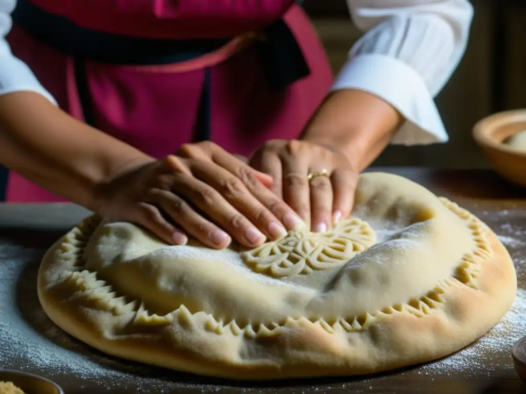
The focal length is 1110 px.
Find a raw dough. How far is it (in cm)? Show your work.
Location: (288, 290)
Edges: (45, 305), (512, 276)
Size in the image = √((512 − 45)² + (305 − 276)²) = 468 px
True size ≈ 41.0 cm
Depth = focal length × true size ÷ size in the image = 1110 × 41.0 ÷ 468 = 97.2 cm
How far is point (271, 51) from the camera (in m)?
1.322
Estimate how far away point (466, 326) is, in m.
0.951
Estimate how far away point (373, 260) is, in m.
0.980
